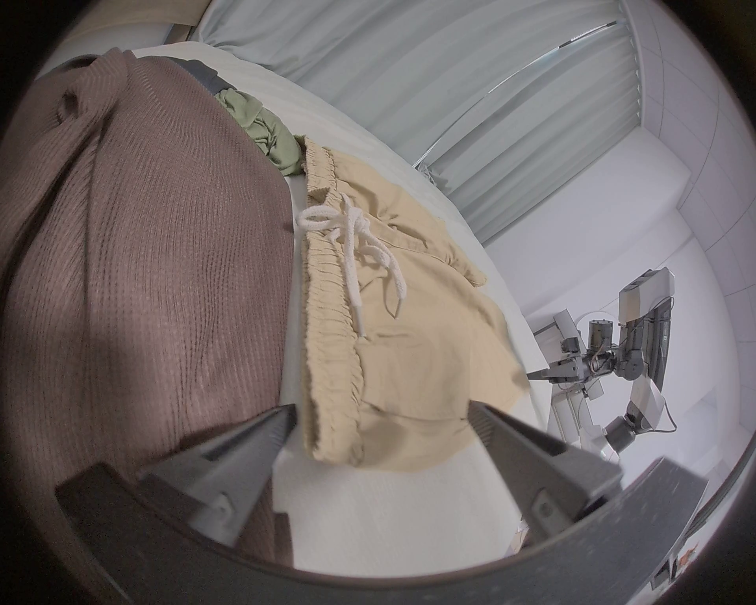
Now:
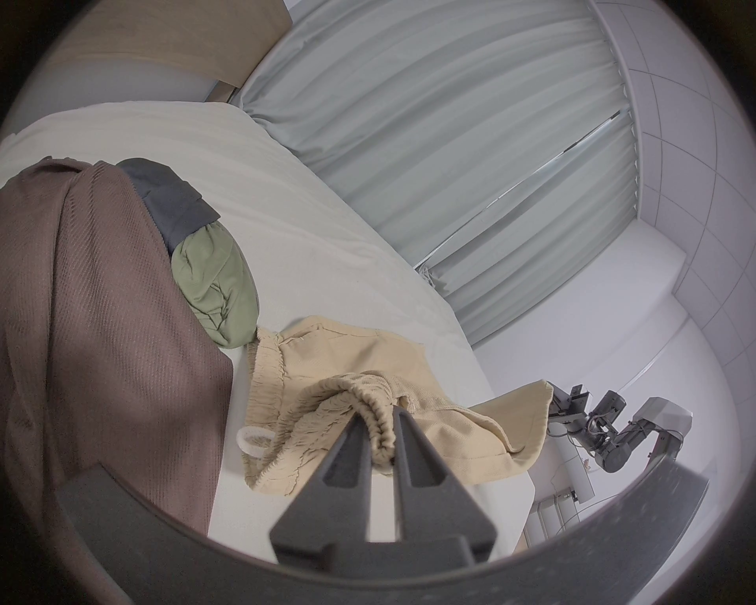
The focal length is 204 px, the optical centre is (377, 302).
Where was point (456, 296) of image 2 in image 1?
[459, 193]
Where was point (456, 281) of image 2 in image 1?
[458, 177]
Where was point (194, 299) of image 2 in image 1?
[243, 127]
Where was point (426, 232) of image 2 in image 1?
[422, 126]
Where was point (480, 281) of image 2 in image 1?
[483, 176]
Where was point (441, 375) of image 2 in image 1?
[461, 248]
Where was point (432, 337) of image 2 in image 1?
[445, 218]
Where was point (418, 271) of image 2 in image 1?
[418, 169]
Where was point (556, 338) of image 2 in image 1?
[562, 236]
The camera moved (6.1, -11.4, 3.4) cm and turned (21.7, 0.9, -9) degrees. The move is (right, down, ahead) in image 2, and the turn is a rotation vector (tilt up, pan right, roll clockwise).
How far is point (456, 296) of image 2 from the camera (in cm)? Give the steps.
Same point in image 1: (459, 193)
Lens distortion: too large to triangulate
Depth by eye ~ 166.9 cm
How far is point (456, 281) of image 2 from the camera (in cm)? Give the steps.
Same point in image 1: (458, 177)
Lens distortion: too large to triangulate
Depth by eye ~ 152.8 cm
